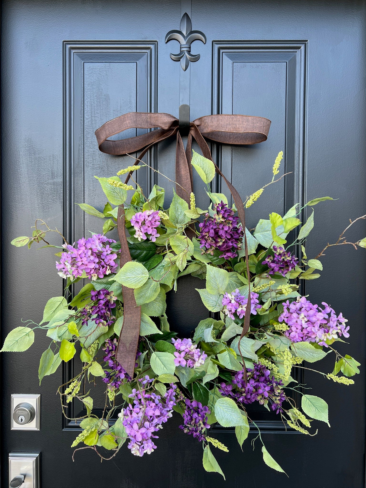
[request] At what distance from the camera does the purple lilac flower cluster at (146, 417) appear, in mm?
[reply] Roughly 704 millimeters
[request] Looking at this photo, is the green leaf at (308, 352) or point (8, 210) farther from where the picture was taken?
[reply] Point (8, 210)
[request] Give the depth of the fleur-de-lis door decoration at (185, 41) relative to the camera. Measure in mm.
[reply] Roughly 889 millimeters
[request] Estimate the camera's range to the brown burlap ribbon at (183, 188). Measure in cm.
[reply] Roughly 79.7 centimeters
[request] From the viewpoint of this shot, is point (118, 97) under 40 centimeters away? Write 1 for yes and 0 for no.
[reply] 0
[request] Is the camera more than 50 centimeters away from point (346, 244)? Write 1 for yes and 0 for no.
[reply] 1
